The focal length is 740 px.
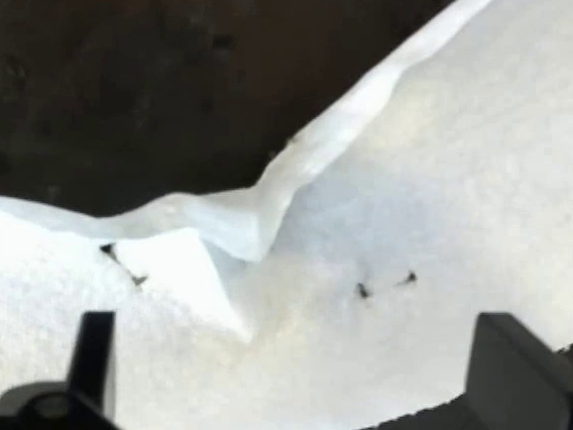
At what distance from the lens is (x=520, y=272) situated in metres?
0.261

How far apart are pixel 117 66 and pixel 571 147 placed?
143mm

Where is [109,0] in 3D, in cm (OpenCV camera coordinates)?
(-4.7, -5.6, 19.4)

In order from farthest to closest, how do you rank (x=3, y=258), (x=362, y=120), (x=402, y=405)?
(x=402, y=405) → (x=362, y=120) → (x=3, y=258)

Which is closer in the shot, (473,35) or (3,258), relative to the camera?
(3,258)

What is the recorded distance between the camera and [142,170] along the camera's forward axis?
0.215 metres

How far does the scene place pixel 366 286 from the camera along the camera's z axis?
9.71 inches

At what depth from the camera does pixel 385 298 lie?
250 millimetres

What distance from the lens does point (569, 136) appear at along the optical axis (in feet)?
0.818

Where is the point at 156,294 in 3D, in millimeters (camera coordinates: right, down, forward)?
(-39, 24, 221)

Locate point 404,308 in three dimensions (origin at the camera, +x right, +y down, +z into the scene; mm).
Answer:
(38, 31, 253)

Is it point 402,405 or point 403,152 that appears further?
point 402,405

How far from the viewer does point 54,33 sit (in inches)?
7.56

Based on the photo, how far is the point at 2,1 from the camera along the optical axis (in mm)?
185

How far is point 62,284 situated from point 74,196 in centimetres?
2.6

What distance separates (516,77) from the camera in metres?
0.237

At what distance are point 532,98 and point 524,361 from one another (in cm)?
11.5

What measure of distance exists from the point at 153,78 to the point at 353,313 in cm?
10.0

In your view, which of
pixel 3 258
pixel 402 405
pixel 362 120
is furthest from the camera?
pixel 402 405

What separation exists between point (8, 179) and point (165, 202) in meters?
0.046

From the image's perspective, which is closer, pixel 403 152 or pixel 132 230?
pixel 132 230

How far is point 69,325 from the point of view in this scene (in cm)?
21.2

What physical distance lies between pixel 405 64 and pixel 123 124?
81mm
